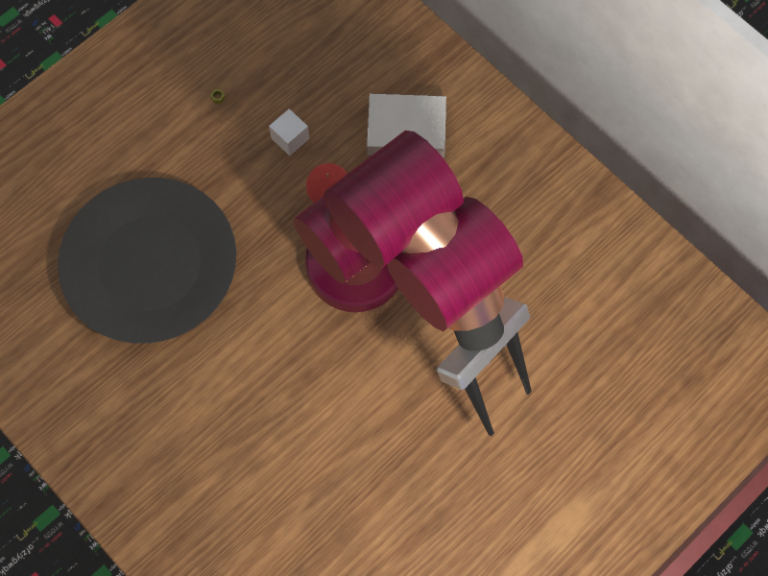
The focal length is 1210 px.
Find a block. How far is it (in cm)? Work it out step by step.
Pixel: (289, 132)
Edges: (276, 119), (302, 144)
Size in pixels = √((302 - 276)² + (144 - 119)²) = 36 px
Actual size ≈ 5.4 cm
Distance = focal length · actual size / size in pixels = 1210 · 5.4 / 36 = 181.5 cm
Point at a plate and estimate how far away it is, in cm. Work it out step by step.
Pixel: (147, 260)
Edges: (59, 260), (235, 260)
Size in pixels = 235 - 59 = 176 px
Actual size ≈ 25.6 cm
Distance = focal length · actual size / size in pixels = 1210 · 25.6 / 176 = 176.0 cm
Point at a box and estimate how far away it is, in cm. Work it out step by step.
Pixel: (406, 116)
Edges: (367, 124), (444, 127)
Size in pixels = √((444 - 367)² + (127 - 124)²) = 77 px
Actual size ≈ 11.5 cm
Distance = focal length · actual size / size in pixels = 1210 · 11.5 / 77 = 180.7 cm
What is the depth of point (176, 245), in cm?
177.9
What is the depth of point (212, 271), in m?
1.76
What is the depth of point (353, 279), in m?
1.71
